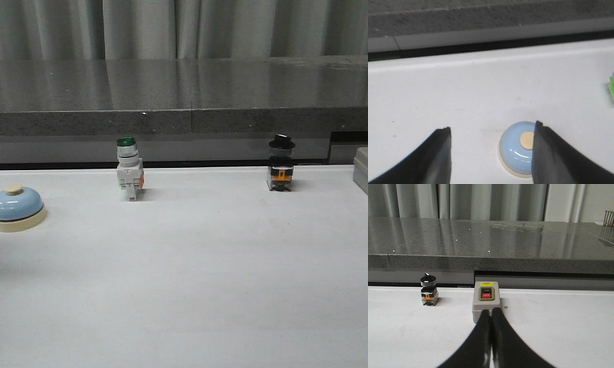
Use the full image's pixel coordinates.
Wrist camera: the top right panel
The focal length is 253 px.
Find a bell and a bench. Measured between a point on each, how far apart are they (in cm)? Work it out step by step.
Bell: at (517, 147), depth ≈ 27.4 cm
Bench: at (403, 96), depth ≈ 34.1 cm
Difference in the image plane ≈ 15.5 cm
Depth difference = 34.1 − 27.4 = 6.7 cm
Straight-line distance = √(difference in the image plane² + depth difference²) = √(15.5² + 6.7²) = 16.9 cm
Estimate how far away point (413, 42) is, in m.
0.354
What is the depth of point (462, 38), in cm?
36.1
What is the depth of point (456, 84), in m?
0.350
